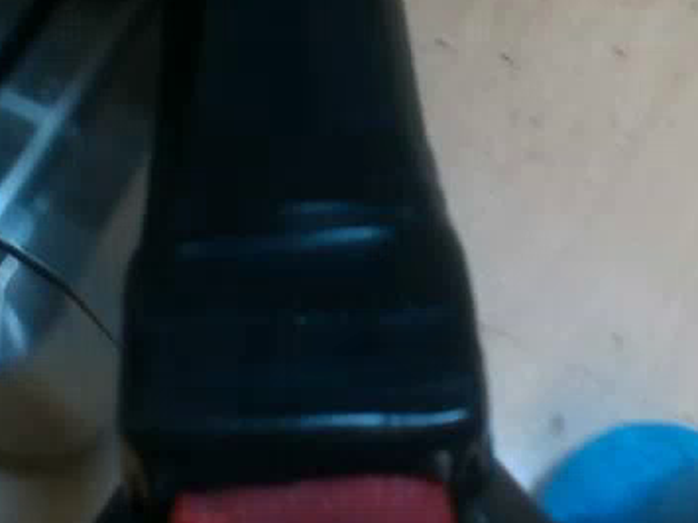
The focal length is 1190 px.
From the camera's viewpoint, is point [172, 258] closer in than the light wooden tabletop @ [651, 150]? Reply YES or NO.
YES

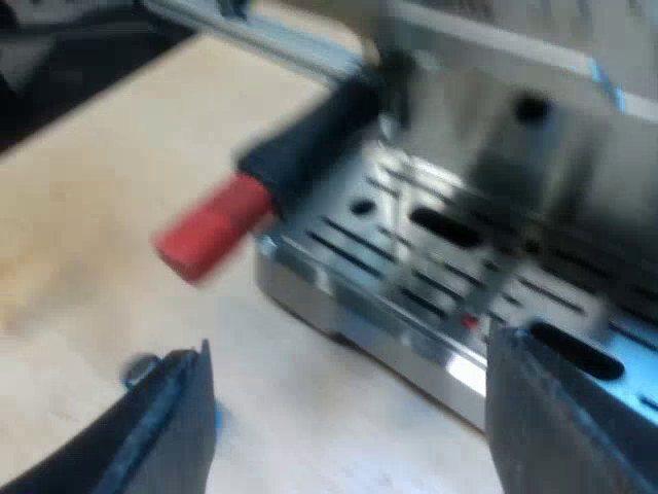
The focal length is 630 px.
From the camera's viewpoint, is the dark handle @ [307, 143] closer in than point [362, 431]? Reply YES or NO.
YES

